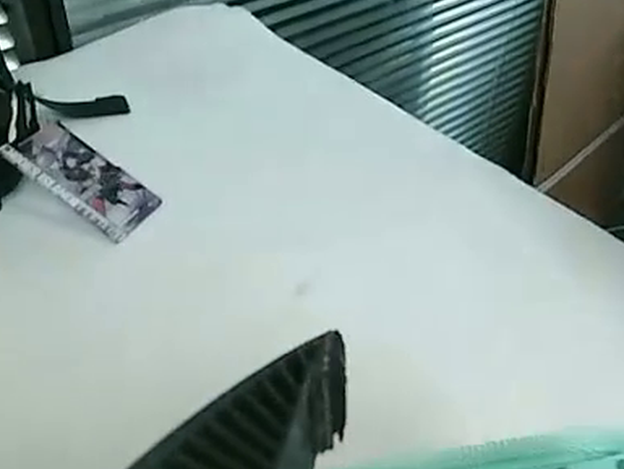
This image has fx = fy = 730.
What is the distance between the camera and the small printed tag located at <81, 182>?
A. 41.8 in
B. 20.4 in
B.
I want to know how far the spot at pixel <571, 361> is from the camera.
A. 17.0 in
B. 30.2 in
A.
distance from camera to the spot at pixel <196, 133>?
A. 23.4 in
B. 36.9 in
A.
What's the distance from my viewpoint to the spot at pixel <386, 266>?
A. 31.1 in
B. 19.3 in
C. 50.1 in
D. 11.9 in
B.
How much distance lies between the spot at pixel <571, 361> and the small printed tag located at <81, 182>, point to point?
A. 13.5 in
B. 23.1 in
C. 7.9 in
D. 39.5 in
A.
